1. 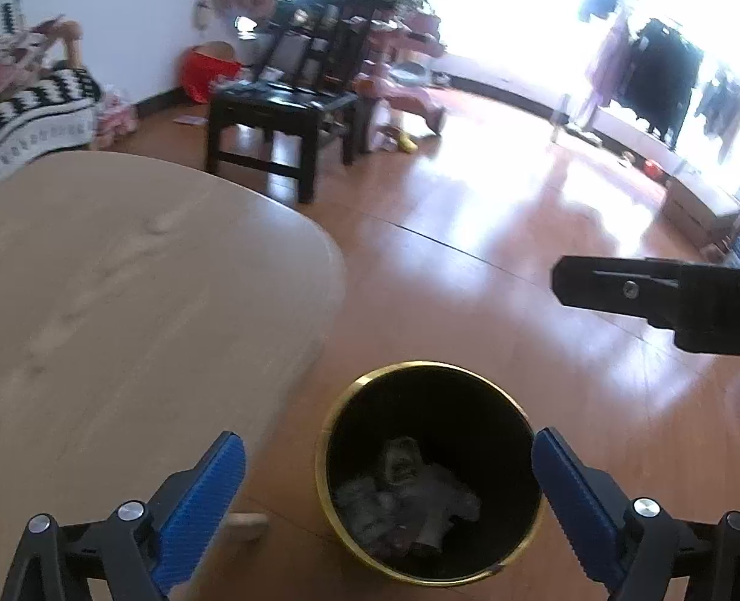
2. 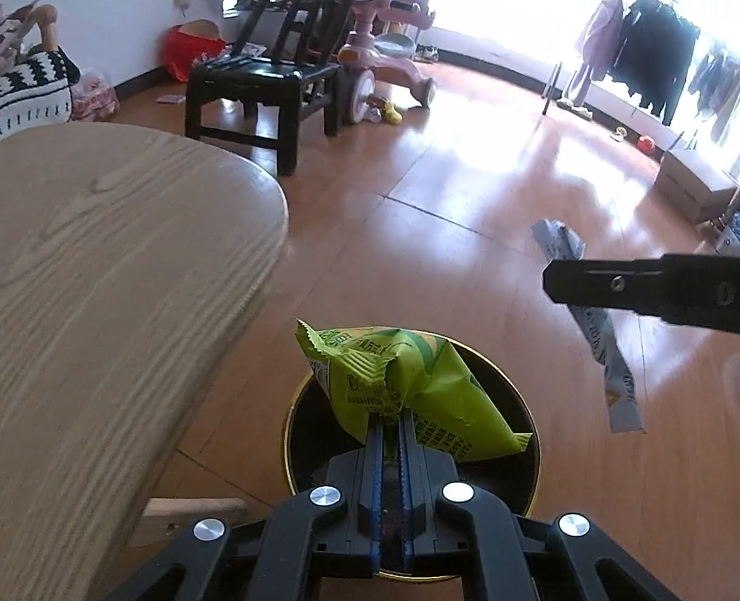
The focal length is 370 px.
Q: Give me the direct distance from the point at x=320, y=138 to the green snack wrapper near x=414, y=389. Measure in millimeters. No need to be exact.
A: Approximately 1246 mm.
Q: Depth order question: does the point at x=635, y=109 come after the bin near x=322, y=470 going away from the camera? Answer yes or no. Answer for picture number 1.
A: Yes.
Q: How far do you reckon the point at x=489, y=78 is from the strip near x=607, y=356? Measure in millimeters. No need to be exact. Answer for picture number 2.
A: Approximately 3024 mm.
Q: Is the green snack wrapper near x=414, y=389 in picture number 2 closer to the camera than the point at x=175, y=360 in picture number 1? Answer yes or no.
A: Yes.
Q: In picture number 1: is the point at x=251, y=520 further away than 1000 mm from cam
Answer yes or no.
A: No.
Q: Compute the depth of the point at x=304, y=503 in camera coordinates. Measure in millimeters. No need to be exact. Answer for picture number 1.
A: Approximately 509 mm.
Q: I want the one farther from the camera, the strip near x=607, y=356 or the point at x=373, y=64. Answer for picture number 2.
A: The point at x=373, y=64.
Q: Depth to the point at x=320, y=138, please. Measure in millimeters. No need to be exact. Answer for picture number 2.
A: Approximately 1199 mm.
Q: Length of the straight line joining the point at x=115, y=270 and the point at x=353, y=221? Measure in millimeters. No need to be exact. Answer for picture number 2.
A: Approximately 779 mm.
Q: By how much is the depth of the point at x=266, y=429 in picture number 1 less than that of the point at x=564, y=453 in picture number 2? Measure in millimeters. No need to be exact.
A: 422 mm.
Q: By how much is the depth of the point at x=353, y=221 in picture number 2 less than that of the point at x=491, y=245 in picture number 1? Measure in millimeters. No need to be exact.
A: 152 mm.
